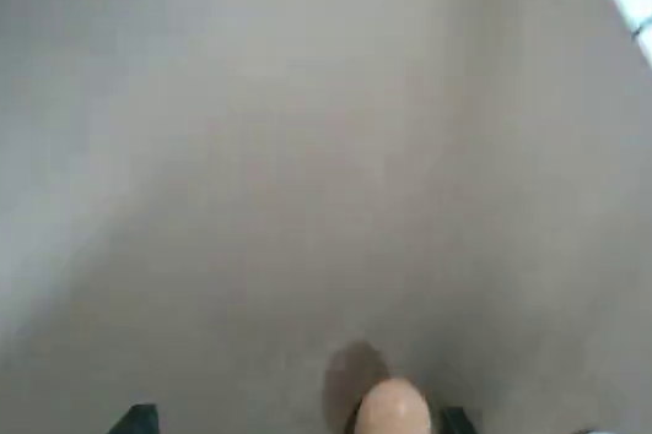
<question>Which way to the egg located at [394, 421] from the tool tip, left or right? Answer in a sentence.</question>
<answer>To bring the tool in line with the egg located at [394, 421], nudge it right.</answer>
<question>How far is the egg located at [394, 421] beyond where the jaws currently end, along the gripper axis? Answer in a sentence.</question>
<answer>Moving straight along its axis, the tool tip reaches the level of the egg located at [394, 421] after 8.6 cm.</answer>
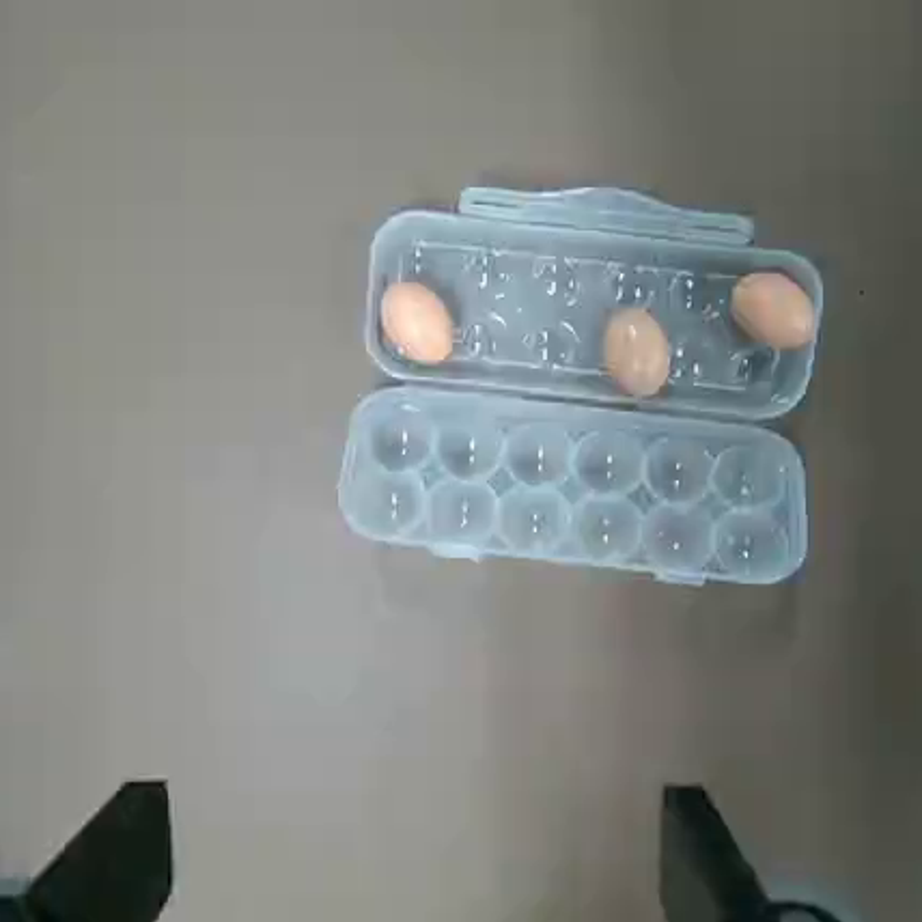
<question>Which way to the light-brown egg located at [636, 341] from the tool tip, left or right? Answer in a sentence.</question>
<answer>To bring the tool in line with the light-brown egg located at [636, 341], nudge it right.</answer>
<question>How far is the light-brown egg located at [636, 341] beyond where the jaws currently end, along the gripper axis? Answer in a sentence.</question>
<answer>Moving straight along its axis, the tool tip reaches the level of the light-brown egg located at [636, 341] after 41.0 cm.</answer>
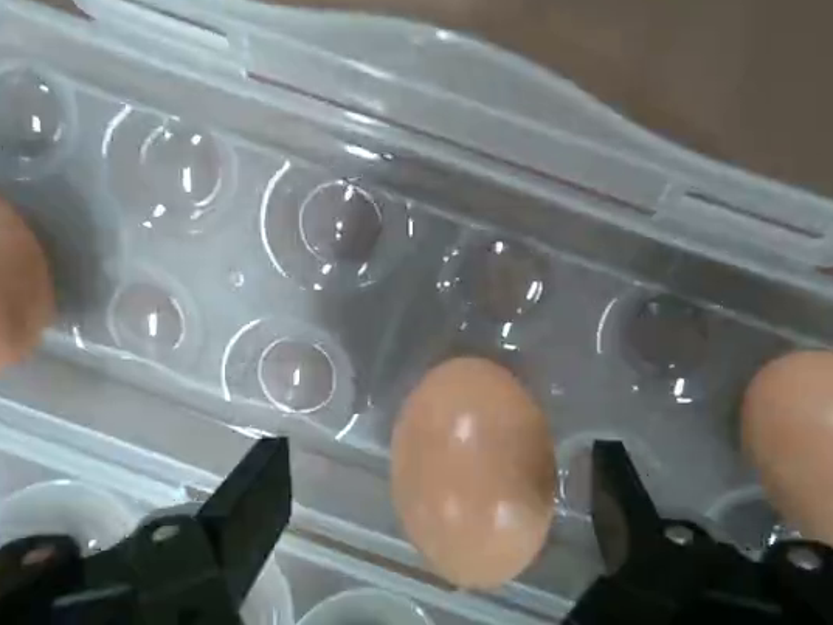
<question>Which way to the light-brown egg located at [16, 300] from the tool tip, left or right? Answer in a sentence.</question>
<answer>To bring the tool in line with the light-brown egg located at [16, 300], nudge it left.</answer>
